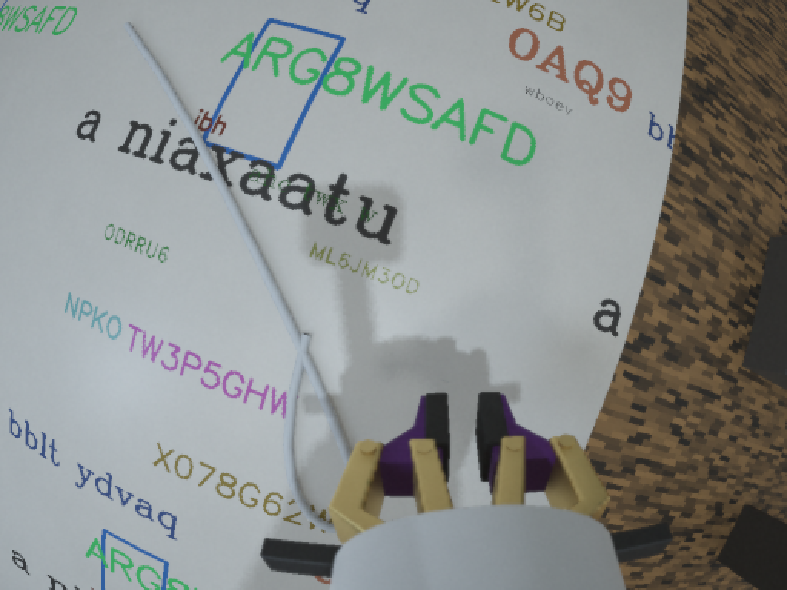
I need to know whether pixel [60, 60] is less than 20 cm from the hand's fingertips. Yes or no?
No
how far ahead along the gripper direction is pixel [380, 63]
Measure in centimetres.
About 13.4 cm
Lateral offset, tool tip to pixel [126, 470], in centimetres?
Left: 17.9 cm
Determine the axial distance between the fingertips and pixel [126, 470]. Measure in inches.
About 0.4 in
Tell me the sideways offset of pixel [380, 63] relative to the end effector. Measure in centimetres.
Left: 3.7 cm
